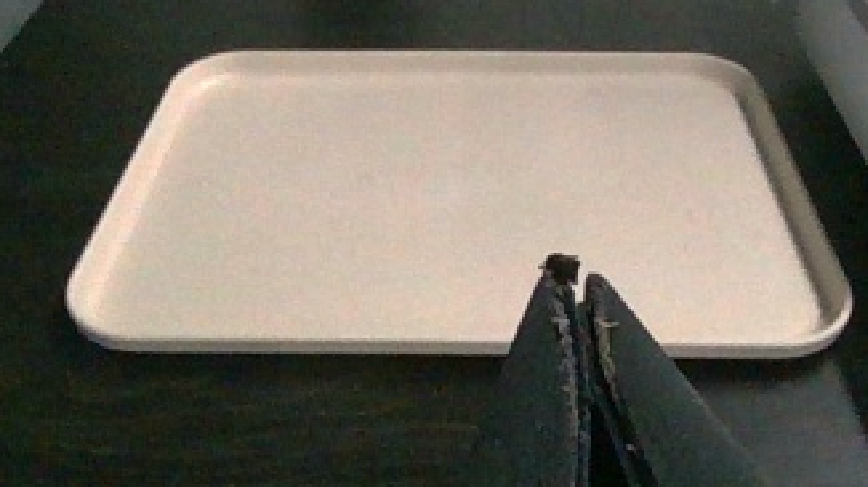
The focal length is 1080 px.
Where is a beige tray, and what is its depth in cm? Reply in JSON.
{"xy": [315, 198], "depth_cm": 48.5}
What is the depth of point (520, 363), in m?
0.085
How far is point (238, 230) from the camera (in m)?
0.465
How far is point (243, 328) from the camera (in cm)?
41.2
